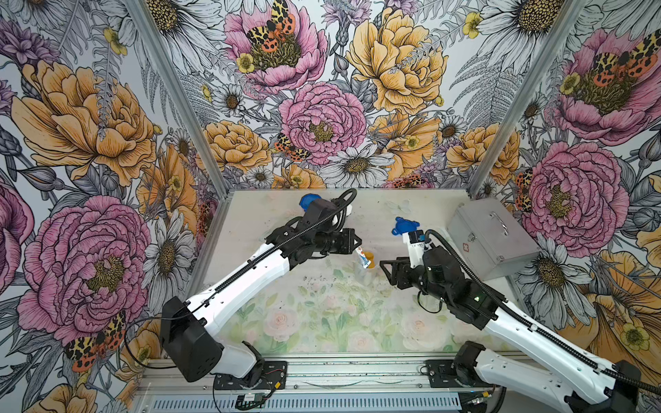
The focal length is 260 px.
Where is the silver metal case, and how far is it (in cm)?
(488, 227), 93.5 cm
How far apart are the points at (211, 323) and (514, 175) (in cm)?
109.2
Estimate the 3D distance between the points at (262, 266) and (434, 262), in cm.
34.8
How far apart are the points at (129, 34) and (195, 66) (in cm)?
17.7
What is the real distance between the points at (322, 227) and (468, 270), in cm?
30.4
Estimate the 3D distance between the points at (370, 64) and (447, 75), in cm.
26.7
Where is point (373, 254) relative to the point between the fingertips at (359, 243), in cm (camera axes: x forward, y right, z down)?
12.6, 5.4, 5.0
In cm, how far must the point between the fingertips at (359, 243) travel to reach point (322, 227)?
19.4
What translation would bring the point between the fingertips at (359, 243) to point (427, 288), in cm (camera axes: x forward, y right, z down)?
-14.3, 14.5, 8.7
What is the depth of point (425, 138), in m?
1.06
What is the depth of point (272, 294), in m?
0.92
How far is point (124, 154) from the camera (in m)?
0.69
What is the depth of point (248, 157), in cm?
113.4
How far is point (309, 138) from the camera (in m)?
1.06
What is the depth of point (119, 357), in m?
0.68
